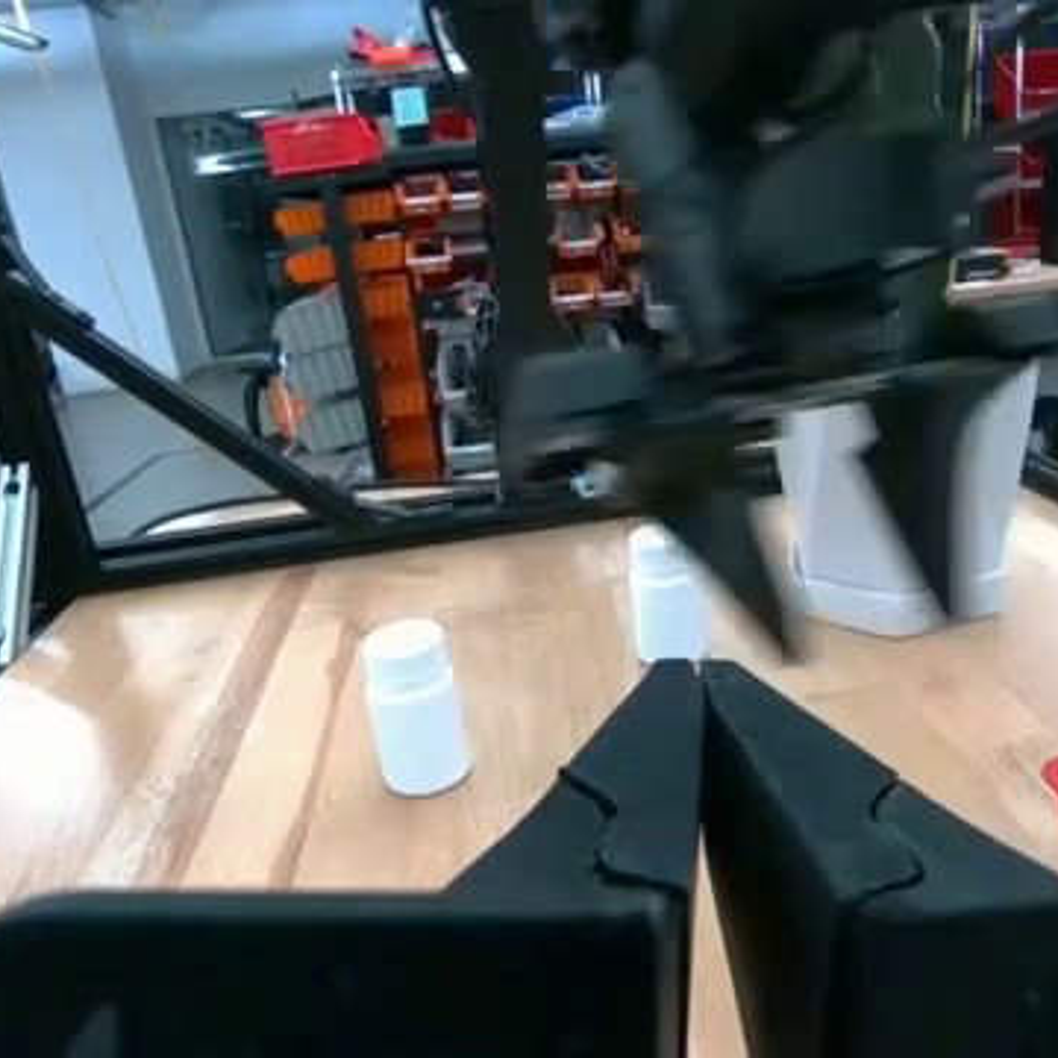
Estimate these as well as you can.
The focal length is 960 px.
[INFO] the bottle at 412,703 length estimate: 0.078 m
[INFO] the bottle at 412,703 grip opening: 0.038 m
